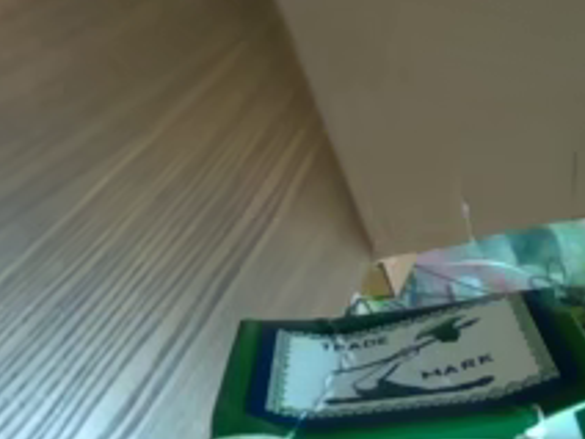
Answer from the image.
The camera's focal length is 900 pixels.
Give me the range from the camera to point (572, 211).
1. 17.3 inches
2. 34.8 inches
2
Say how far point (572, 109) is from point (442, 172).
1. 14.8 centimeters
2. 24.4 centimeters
1
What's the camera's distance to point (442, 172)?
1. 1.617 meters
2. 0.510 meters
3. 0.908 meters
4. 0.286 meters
3
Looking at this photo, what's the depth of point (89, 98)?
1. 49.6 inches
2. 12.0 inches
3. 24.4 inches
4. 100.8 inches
3
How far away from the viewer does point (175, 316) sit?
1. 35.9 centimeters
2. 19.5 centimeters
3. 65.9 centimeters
3
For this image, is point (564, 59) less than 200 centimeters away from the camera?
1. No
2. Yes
2
